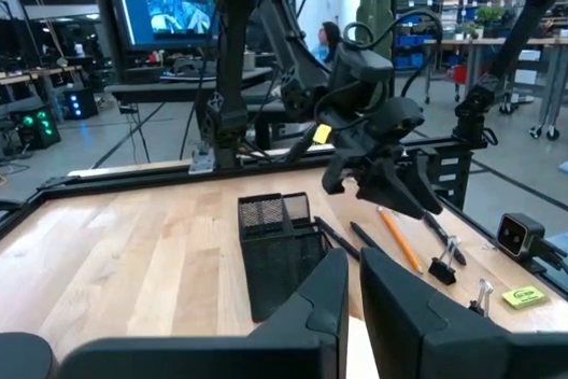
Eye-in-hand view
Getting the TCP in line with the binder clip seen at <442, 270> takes 13.7 centimeters to the right and 16.8 centimeters down.
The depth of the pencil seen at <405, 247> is 47.4 centimeters.
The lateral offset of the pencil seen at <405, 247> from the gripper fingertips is 10.7 centimeters to the right.
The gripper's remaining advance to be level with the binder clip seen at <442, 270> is 26.2 centimeters.
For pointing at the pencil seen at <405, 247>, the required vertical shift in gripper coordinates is down.
